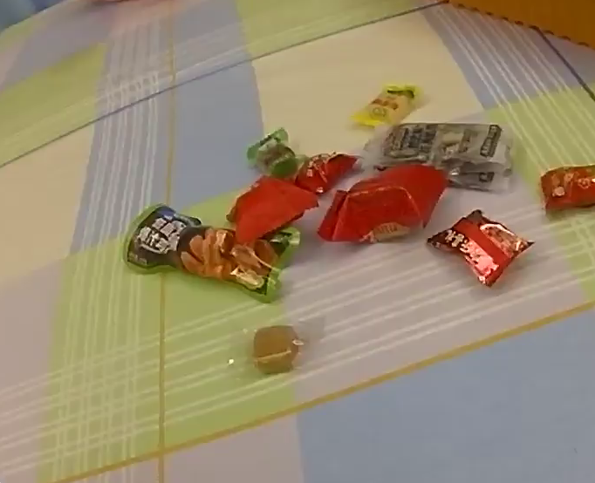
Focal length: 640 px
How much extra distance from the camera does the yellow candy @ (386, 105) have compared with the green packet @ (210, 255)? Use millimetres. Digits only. 69
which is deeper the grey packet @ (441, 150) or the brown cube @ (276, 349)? grey packet
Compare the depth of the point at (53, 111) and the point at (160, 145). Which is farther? point at (53, 111)
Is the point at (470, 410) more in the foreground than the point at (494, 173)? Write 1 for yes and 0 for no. 1
